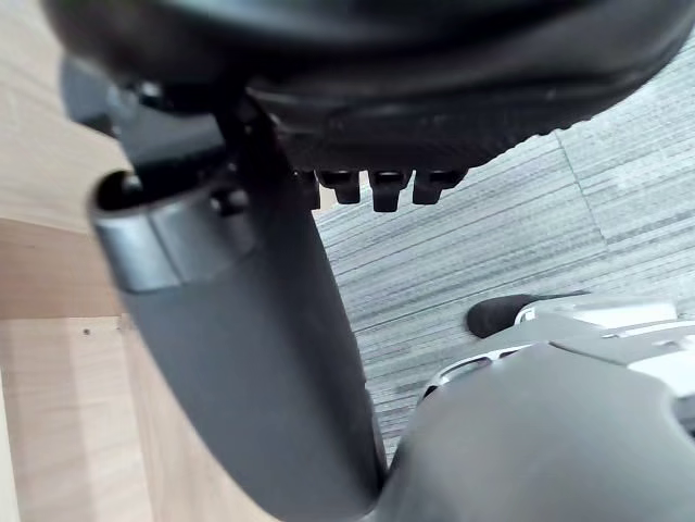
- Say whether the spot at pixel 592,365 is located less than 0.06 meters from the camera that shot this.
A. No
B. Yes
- A.
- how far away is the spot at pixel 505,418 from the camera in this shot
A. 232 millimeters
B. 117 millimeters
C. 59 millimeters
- B.
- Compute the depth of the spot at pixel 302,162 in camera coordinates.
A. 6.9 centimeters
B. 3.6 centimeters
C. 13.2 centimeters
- A.
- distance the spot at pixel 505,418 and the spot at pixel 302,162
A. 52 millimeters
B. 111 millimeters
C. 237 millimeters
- B.
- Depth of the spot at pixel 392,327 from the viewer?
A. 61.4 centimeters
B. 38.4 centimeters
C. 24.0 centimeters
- A.
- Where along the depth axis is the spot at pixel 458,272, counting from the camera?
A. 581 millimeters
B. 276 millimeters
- A.
